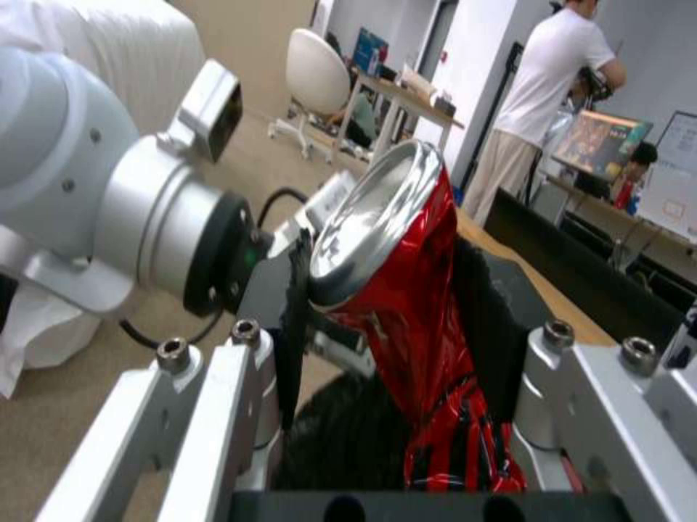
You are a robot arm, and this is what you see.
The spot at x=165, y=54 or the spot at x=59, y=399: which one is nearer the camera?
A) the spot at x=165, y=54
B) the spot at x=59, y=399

B)

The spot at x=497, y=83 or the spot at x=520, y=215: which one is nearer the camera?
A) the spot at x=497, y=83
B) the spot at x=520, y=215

B)

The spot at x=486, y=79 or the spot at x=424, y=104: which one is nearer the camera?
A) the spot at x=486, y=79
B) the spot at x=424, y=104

B)

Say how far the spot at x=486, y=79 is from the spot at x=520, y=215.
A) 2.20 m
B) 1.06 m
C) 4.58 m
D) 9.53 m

A)

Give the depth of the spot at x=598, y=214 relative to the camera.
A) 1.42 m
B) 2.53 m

B)

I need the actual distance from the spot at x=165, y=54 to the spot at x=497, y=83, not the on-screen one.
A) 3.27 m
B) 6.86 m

A)

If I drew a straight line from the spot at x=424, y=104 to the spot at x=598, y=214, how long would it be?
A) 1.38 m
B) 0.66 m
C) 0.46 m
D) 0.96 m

A)

